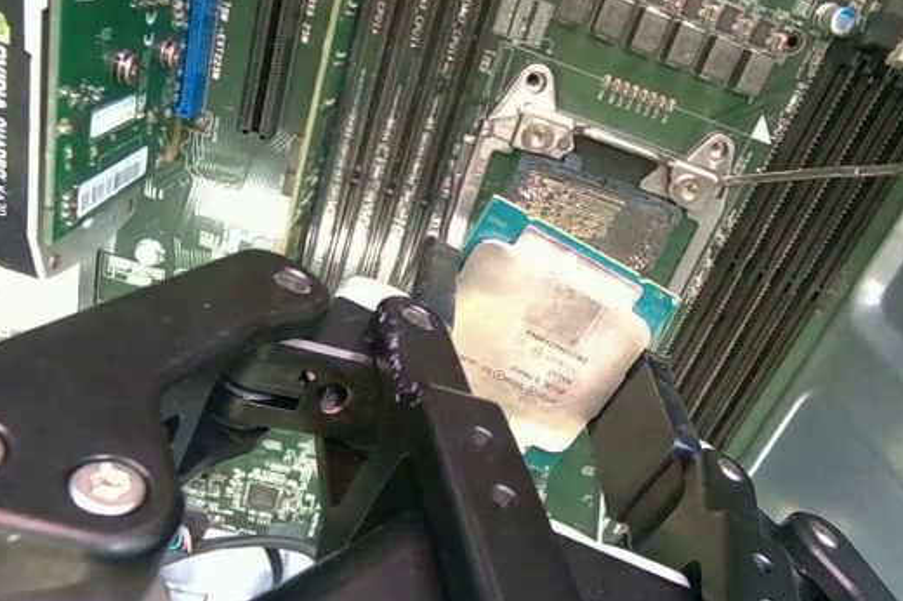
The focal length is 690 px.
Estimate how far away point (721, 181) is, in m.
0.200
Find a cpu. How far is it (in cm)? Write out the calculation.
Position in the image: (554, 341)
Edges: (462, 265), (615, 390)
Span in pixels = √((615 − 462)² + (390 − 265)²) = 198 px
Real span ≈ 4.3 cm
Depth = focal length × real span / span in pixels = 690 × 4.3 / 198 = 15.0 cm
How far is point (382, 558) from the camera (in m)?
0.071
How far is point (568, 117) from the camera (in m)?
0.191
